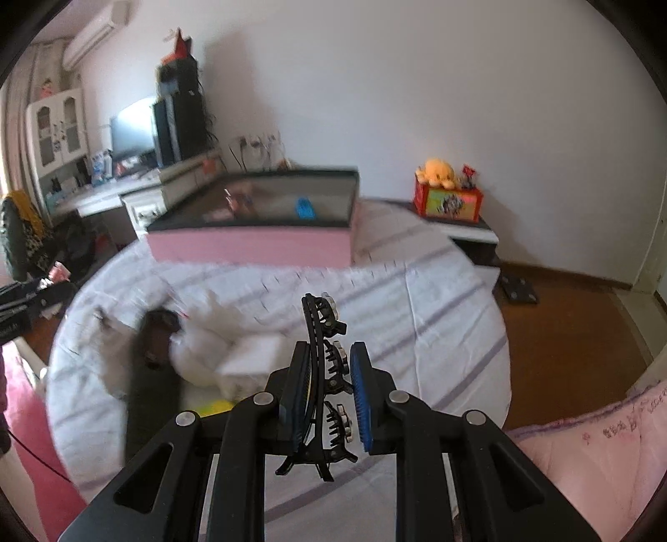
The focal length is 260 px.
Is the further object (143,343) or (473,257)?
(473,257)

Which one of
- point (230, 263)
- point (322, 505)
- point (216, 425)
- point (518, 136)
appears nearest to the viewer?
point (216, 425)

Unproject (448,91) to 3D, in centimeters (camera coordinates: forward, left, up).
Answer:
(89.4, -59.5, 96.2)

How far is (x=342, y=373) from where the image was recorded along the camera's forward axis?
4.22 inches

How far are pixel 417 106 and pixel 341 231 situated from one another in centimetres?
118.6

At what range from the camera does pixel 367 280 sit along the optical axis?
256mm

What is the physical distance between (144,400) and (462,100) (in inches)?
58.97

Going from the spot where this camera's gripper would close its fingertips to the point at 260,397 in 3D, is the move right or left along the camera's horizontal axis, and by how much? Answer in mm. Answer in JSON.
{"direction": "left", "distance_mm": 22}

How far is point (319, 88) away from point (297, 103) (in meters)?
0.14

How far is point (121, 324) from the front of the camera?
0.15 m

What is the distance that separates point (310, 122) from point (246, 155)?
0.40m

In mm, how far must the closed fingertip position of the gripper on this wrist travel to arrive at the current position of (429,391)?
82

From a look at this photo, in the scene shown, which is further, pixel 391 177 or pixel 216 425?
pixel 391 177

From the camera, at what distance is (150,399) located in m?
0.13

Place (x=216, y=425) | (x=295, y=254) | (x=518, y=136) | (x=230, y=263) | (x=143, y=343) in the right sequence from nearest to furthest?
(x=216, y=425)
(x=143, y=343)
(x=295, y=254)
(x=230, y=263)
(x=518, y=136)

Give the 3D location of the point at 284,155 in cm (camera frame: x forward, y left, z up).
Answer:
(124.0, 23.3, 69.8)

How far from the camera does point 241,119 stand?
1126mm

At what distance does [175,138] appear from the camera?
90.9cm

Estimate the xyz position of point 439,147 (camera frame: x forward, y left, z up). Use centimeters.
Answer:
(109.0, -57.1, 70.8)

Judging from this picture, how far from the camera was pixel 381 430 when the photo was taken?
6.5 cm

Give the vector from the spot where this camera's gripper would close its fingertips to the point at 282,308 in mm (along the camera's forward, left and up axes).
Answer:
(101, 42, 16)

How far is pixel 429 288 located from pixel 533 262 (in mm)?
1742

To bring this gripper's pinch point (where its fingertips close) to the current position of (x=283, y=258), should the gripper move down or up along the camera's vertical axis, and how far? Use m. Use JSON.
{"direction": "up", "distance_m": 0.066}

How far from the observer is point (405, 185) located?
4.115 ft

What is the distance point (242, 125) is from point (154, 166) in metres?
0.55

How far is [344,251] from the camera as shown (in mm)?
261

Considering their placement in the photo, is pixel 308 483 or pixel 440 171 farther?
pixel 440 171
